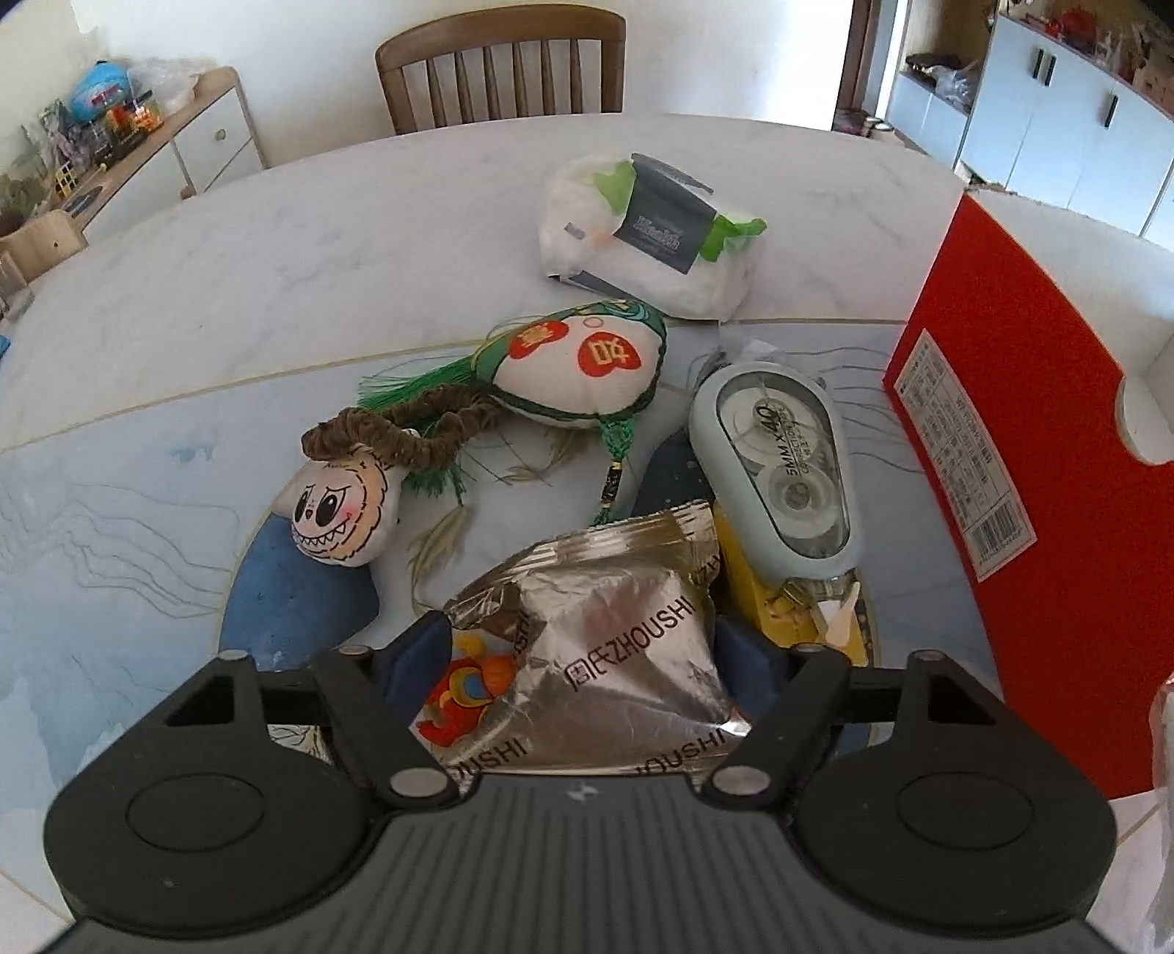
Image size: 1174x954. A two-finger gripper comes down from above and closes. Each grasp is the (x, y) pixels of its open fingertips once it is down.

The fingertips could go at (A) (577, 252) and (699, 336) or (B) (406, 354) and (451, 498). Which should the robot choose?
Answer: B

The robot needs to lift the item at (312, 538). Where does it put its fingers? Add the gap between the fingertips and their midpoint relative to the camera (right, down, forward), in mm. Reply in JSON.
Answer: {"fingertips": [[480, 335], [496, 497]], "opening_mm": 86, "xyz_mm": [-38, -33, 218]}

